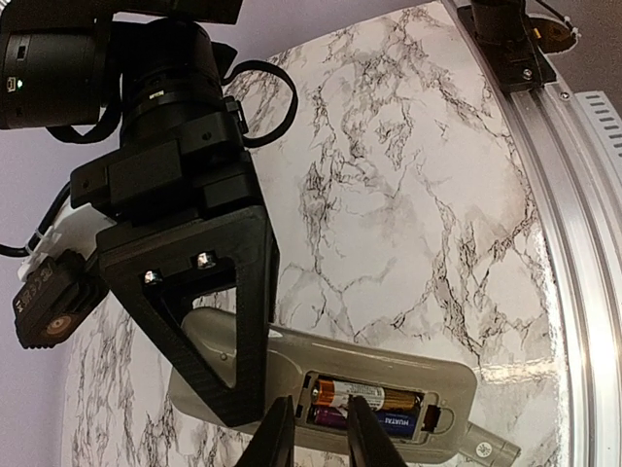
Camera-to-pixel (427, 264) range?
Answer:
258 mm
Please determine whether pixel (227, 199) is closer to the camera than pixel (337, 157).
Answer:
yes
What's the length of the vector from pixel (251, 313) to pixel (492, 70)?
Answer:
356 mm
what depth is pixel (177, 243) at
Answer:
105 mm
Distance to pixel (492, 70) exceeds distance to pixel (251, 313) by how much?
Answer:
185 mm
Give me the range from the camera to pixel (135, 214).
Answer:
100 mm
